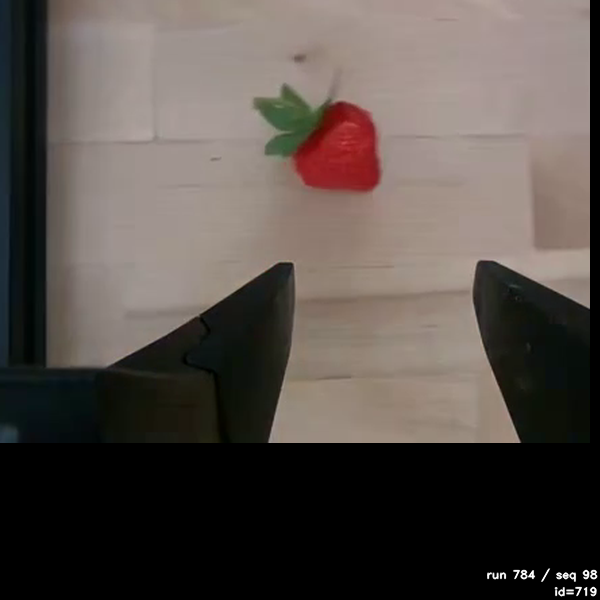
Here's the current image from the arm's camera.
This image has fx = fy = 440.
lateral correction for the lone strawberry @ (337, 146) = 0.009 meters to the left
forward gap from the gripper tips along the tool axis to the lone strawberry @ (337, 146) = 0.044 meters
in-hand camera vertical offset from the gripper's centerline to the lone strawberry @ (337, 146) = 0.024 meters up
